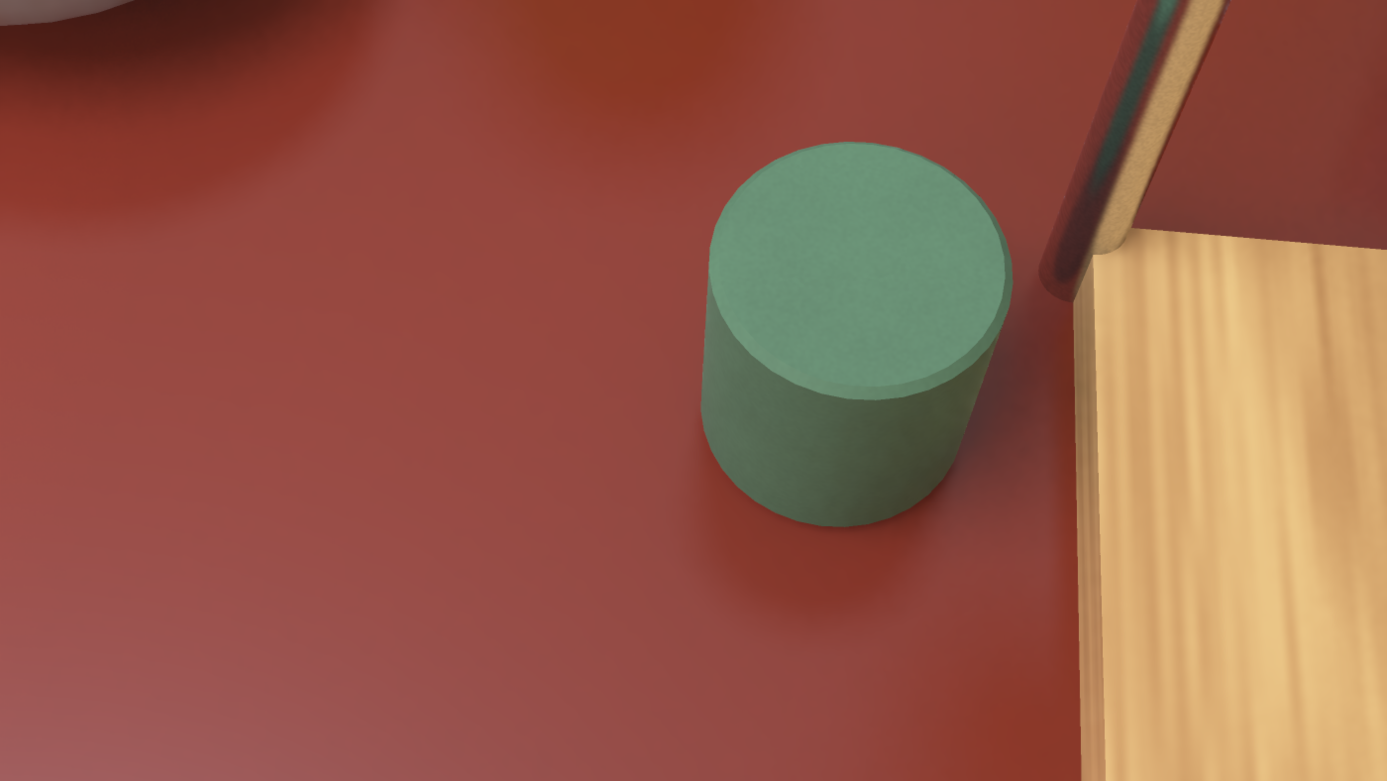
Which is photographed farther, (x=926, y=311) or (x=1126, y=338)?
(x=1126, y=338)

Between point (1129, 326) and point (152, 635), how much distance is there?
0.14 metres

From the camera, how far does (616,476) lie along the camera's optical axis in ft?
0.82

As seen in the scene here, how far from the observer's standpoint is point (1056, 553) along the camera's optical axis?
0.805 feet

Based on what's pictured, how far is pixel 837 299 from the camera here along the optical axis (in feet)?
0.71

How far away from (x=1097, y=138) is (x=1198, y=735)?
79mm

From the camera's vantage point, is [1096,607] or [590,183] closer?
[1096,607]

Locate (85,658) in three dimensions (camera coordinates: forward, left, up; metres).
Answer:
(0.235, 0.082, -0.036)

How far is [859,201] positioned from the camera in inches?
8.81

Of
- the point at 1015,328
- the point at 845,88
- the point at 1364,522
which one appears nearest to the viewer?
the point at 1364,522

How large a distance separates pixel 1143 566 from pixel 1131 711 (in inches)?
0.79

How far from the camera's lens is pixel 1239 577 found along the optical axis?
0.754 ft

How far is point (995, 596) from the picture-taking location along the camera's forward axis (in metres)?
0.24

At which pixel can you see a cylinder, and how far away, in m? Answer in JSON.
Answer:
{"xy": [848, 330], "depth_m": 0.215}

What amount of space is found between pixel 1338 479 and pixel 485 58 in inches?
5.76

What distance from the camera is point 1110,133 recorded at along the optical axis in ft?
0.76

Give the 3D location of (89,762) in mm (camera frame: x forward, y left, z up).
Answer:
(228, 79, -49)

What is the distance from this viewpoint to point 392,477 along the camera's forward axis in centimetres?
24.9
